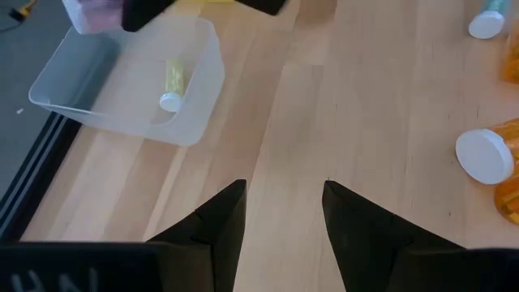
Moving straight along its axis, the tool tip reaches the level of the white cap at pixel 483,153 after 9.7 centimetres.
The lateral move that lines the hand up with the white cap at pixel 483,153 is 16.6 centimetres right.
